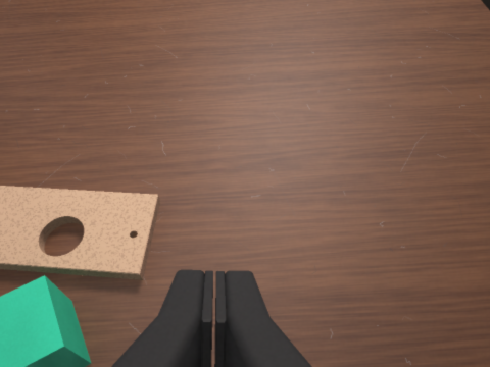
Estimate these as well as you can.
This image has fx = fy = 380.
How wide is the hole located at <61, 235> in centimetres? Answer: 2.8 cm.
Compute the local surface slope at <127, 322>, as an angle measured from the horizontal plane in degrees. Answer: 0°.
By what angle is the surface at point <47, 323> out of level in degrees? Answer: 0°.
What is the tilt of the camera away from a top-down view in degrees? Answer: 36°.
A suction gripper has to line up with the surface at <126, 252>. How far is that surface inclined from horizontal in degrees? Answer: 0°.
